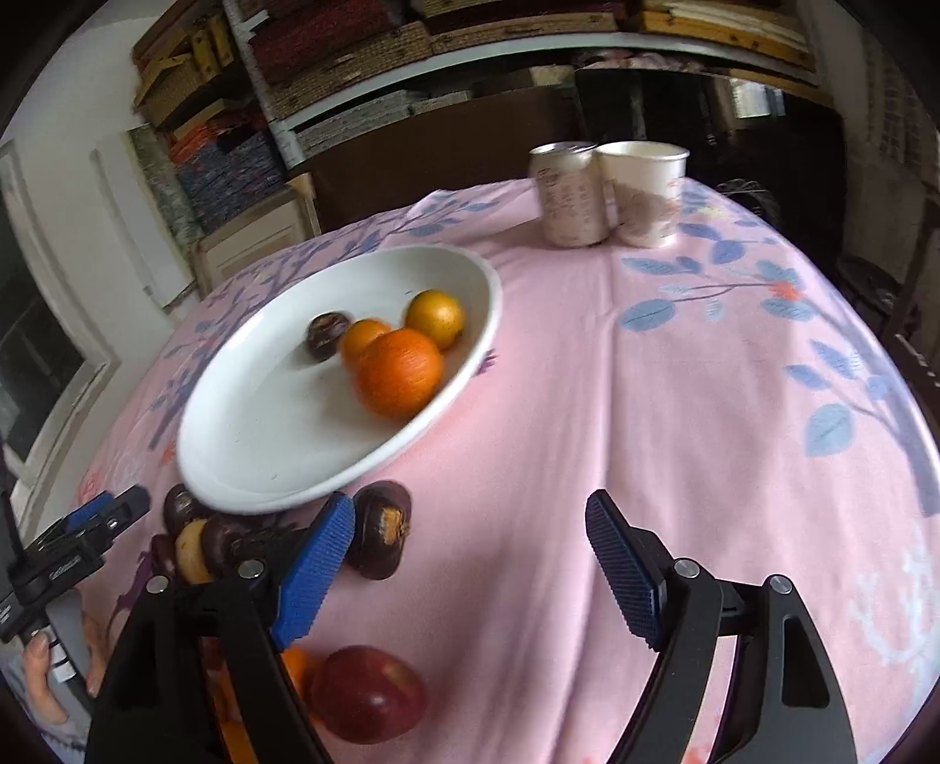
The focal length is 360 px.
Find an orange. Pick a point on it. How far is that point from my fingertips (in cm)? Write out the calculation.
Where the fingertips would meet: at (475, 500), depth ≈ 12.9 cm
Orange: at (399, 369), depth ≈ 16.8 cm
Forward = object depth − fingertip depth = 16.8 − 12.9 = 3.9 cm
Right of the fingertips ≈ -3.5 cm
Down from the fingertips ≈ -5.1 cm
Straight-line distance = √(forward² + right² + down²) = √(3.9² + (-3.5)² + (-5.1)²) = 7.3 cm
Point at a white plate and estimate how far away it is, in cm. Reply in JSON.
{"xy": [275, 431], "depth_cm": 21.8}
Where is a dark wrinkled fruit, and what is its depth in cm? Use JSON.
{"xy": [383, 505], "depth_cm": 14.2}
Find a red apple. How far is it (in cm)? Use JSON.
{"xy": [367, 696], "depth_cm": 8.1}
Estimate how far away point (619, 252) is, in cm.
26.6
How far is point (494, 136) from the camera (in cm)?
82.5
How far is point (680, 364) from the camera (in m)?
0.17
